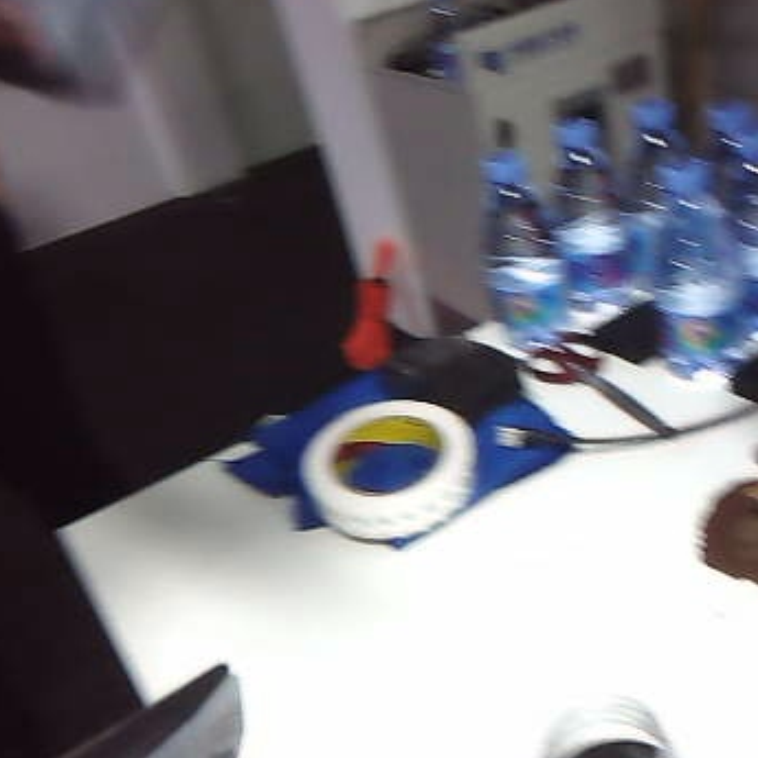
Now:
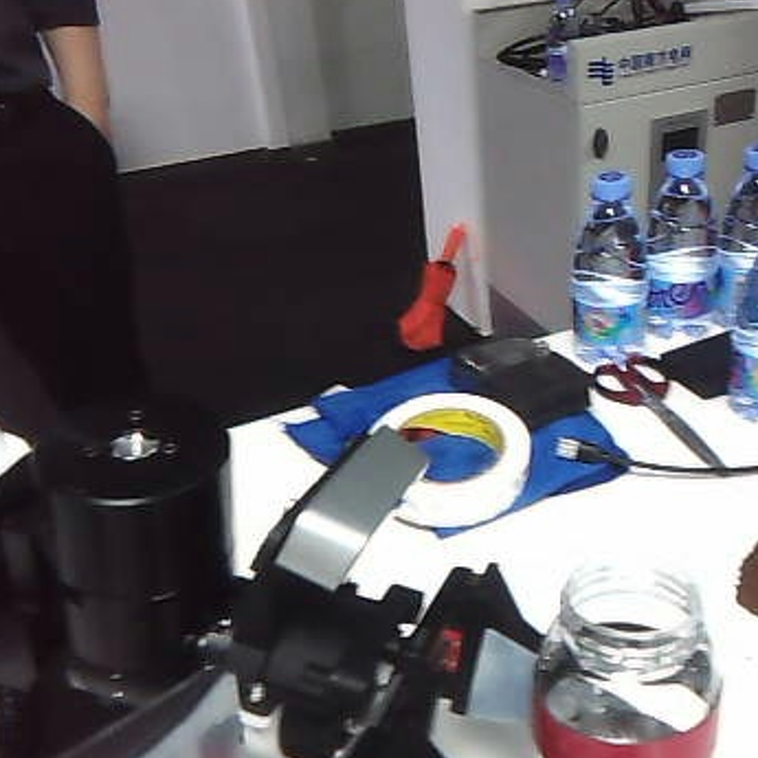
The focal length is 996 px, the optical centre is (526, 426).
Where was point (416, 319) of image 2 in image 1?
[358, 339]
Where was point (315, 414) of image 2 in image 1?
[255, 447]
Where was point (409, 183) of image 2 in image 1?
[328, 207]
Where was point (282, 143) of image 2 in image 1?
[194, 189]
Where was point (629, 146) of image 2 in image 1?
[531, 130]
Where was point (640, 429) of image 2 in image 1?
[580, 406]
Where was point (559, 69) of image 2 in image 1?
[451, 66]
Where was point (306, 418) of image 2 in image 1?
[246, 453]
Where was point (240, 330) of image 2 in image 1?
[183, 383]
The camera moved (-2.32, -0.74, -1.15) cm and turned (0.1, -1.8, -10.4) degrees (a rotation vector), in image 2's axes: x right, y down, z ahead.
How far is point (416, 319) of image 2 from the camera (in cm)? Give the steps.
Match in image 1: (358, 339)
Lens distortion: small
Without the rotation = (358, 339) rotated by (-0.1, 1.8, 10.4) degrees = (408, 315)
Shift in x = 408 − 416 = -8 px, too small to triangulate
Depth ≈ 260.9 cm
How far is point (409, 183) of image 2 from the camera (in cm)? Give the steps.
Match in image 1: (328, 207)
Lens distortion: small
Without the rotation = (328, 207) rotated by (-0.1, 1.8, 10.4) degrees = (403, 181)
Shift in x = 403 − 409 = -6 px, too small to triangulate
Depth ≈ 378.2 cm
